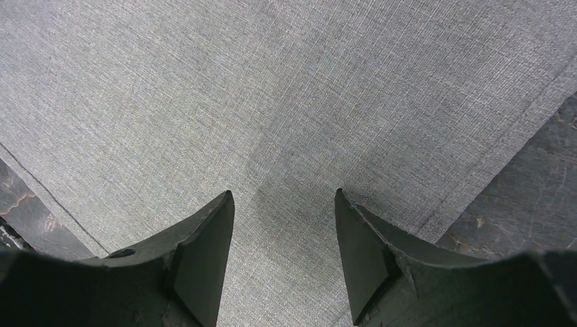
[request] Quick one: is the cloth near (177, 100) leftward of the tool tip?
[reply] Yes
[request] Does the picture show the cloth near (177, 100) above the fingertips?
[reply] Yes.
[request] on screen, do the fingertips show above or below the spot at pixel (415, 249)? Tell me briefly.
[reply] The fingertips appear above the spot at pixel (415, 249) in the camera image.
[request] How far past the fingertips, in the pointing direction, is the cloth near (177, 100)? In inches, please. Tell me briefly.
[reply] 2.5 inches from the fingertips.
